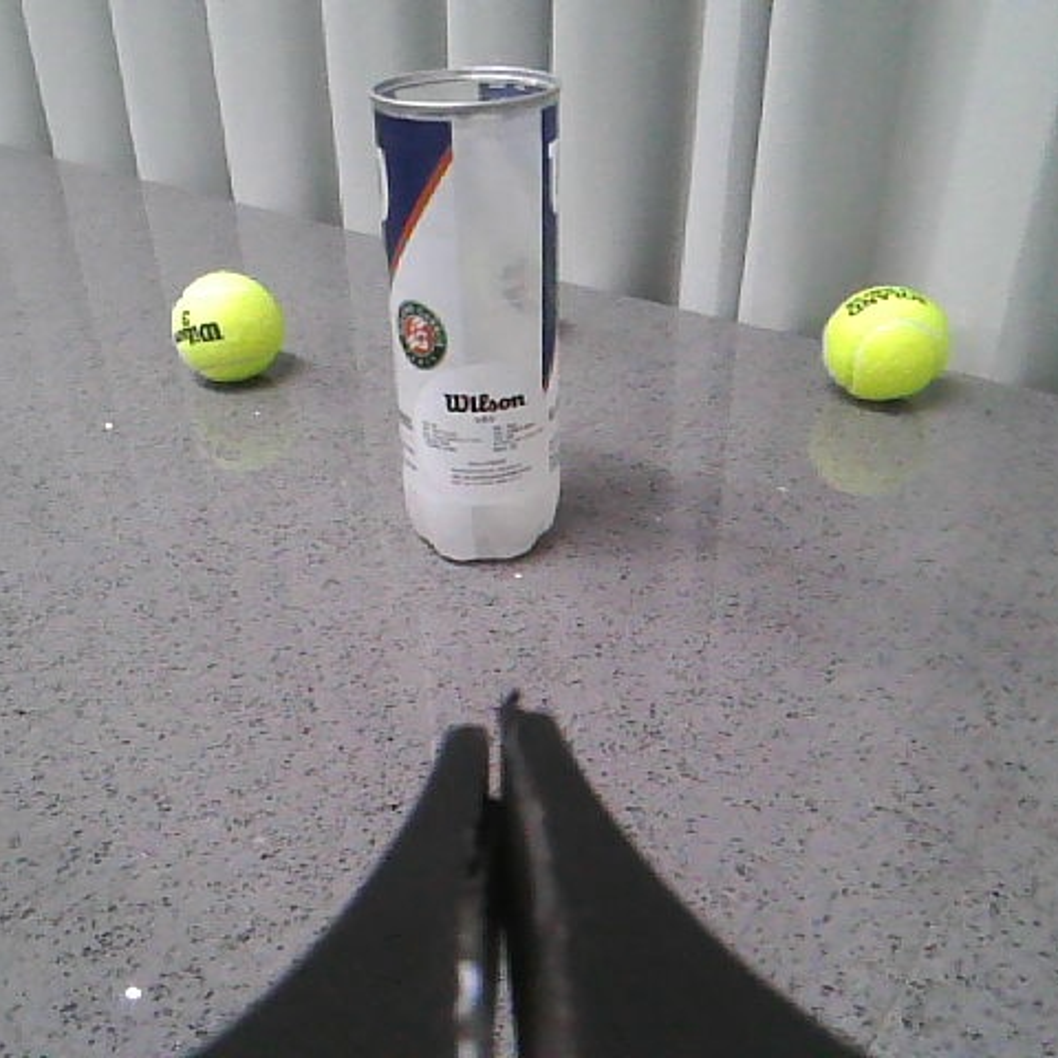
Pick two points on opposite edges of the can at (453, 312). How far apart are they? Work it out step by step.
True size ≈ 7.1 cm
Edge pixels: (389, 312), (556, 312)
Apparent size = 556 - 389 = 167 px
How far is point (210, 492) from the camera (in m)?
0.576
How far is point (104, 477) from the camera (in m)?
0.592
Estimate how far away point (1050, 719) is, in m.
0.412
